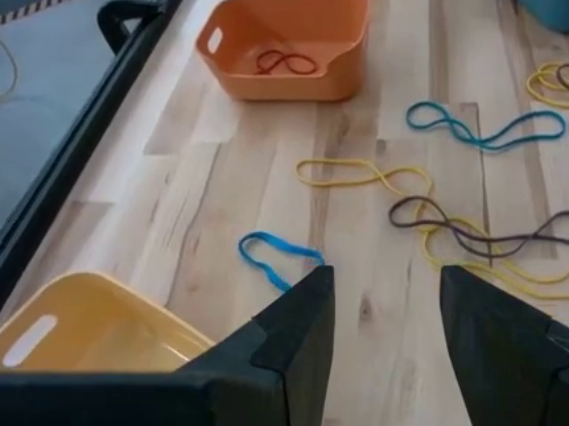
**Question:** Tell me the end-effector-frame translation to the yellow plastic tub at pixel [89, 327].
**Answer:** Left: 184 mm; down: 115 mm; forward: 140 mm.

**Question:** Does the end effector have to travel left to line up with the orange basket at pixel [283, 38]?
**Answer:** Yep.

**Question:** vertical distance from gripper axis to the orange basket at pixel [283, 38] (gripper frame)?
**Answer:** Up: 70 mm.

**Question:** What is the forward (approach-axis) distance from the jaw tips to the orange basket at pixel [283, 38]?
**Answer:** About 389 mm.

